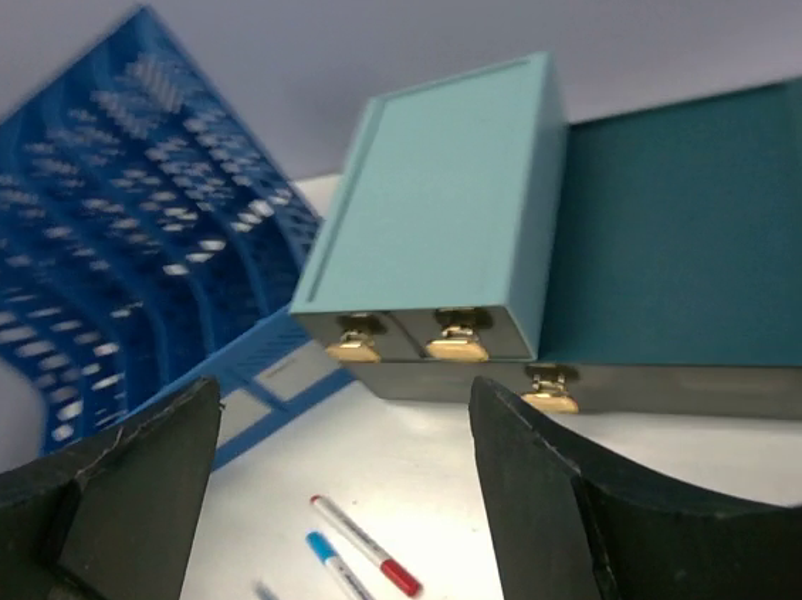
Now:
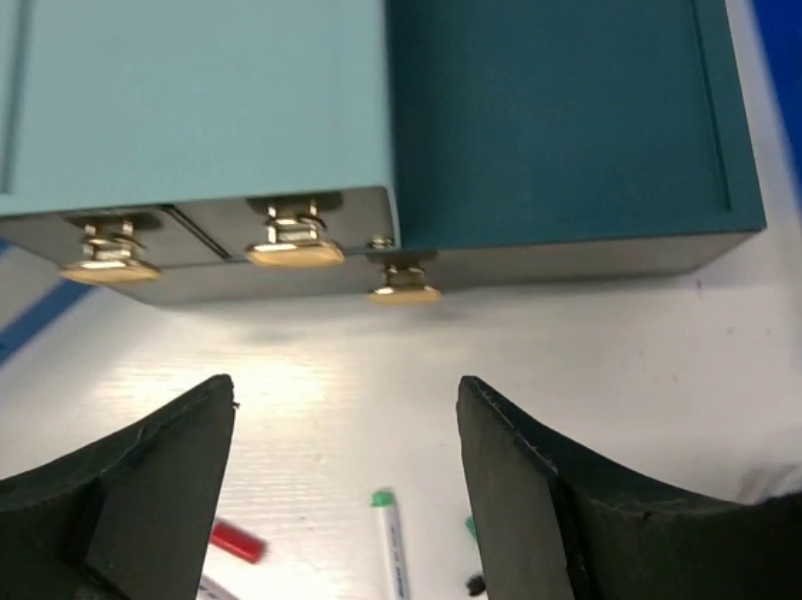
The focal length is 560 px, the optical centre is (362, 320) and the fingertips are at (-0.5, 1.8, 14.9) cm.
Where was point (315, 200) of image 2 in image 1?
[474, 318]
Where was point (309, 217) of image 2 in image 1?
[468, 327]
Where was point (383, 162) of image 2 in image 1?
[507, 289]
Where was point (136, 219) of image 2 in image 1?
[373, 323]
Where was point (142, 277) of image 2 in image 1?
[369, 359]
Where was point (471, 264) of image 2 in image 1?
[608, 388]
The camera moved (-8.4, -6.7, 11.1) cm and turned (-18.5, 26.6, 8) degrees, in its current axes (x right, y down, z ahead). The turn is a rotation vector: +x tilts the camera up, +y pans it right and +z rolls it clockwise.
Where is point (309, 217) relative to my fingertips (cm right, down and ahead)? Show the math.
Same point in image 1: (468, 327)
Lens distortion: small
Without the rotation = (468, 327) rotated by (18.5, -26.6, -8) degrees = (186, 139)
Shift in x = 186 − 309 = -123 px
Pixels from centre = 186 − 362 = -176 px
Depth = (focal length × move right − pixels from centre × move ahead) / shift = (560 × (-8.4) − (-176) × 11.1) / (-123) = (-4704 − (-1953.6)) / (-123) = -2750.4 / (-123) = 22.4 cm
Right of the camera = (x − centre x) × depth / focal length = (309 − 362) × 22.4 / 560 = -2.1 cm
Down from the camera = (y − centre y) × depth / focal length = (217 − 320) × 22.4 / 560 = -4.1 cm
Offset = (right, down, depth) − fingertips = (-2.1, -4.1, 22.4) − (-0.5, 1.8, 14.9) = (-1.6, -5.9, 7.5) cm
If I closed now, would that point be between the fingertips? no
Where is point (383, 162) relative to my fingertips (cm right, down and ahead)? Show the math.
Same point in image 1: (507, 289)
Lens distortion: small
Without the rotation = (507, 289) rotated by (18.5, -26.6, -8) degrees = (222, 93)
Shift in x = 222 − 383 = -161 px
Pixels from centre = 222 − 362 = -140 px
Depth = (focal length × move right − pixels from centre × move ahead) / shift = (560 × (-8.4) − (-140) × 11.1) / (-161) = (-4704 − (-1554)) / (-161) = -3150 / (-161) = 19.6 cm
Right of the camera = (x − centre x) × depth / focal length = (383 − 362) × 19.6 / 560 = 0.7 cm
Down from the camera = (y − centre y) × depth / focal length = (162 − 320) × 19.6 / 560 = -5.5 cm
Offset = (right, down, depth) − fingertips = (0.7, -5.5, 19.6) − (-0.5, 1.8, 14.9) = (1.2, -7.3, 4.7) cm
If I closed now, would that point be between the fingertips? no
